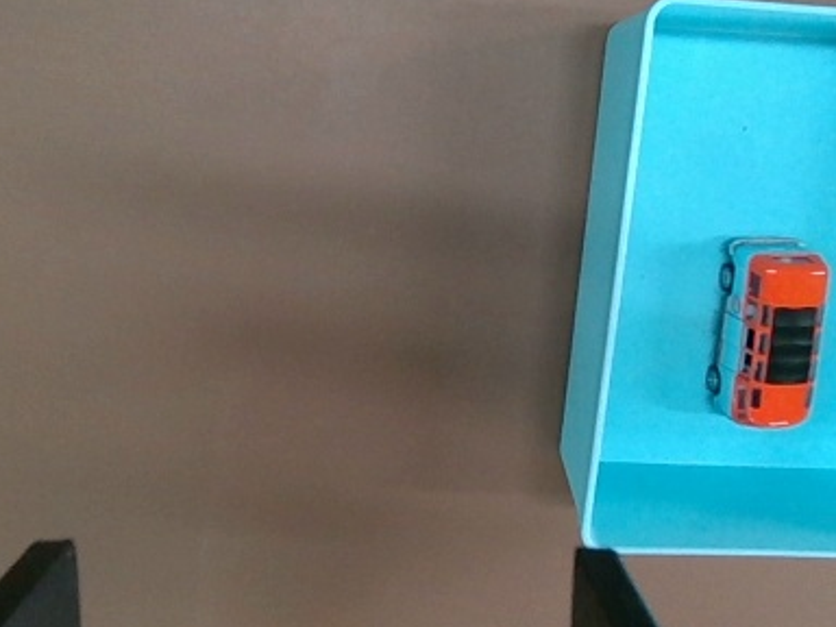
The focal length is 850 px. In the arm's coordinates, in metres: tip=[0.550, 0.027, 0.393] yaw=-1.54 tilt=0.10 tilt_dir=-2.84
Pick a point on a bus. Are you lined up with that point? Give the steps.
Bus: at (776, 336)
Going straight down, the gripper lands at: (348, 226)
Offset right in the image: about 0.262 m
Offset up in the image: about -0.064 m
Image right, in the arm's axes = (cos(yaw), sin(yaw)) = (cos(-1.54), sin(-1.54)) = (0.031, -1.000)
Image up, in the arm's axes = (-sin(yaw), cos(yaw)) = (1.000, 0.031)
Move = offset right * image right + offset up * image up = 0.262 * (0.031, -1.000) + (-0.064) * (1.000, 0.031) = (-0.056, -0.264) m
New position = tip + move = (0.550, 0.027) + (-0.056, -0.264) = (0.494, -0.237) m
Distance to move = sqrt((-0.056)^2 + (-0.264)^2) = 0.270 m
Lined up (within 0.02 m)? 0.270 >= 0.02, so no
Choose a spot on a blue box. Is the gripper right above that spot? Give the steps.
Blue box: at (601, 281)
Going straight down, the gripper lands at: (348, 226)
Offset right in the image: about 0.145 m
Offset up in the image: about -0.022 m
Image right, in the arm's axes = (cos(yaw), sin(yaw)) = (cos(-1.54), sin(-1.54)) = (0.031, -1.000)
Image up, in the arm's axes = (-sin(yaw), cos(yaw)) = (1.000, 0.031)
Move = offset right * image right + offset up * image up = 0.145 * (0.031, -1.000) + (-0.022) * (1.000, 0.031) = (-0.018, -0.146) m
New position = tip + move = (0.550, 0.027) + (-0.018, -0.146) = (0.532, -0.119) m
Distance to move = sqrt((-0.018)^2 + (-0.146)^2) = 0.147 m
Lined up (within 0.02 m)? 0.147 >= 0.02, so no
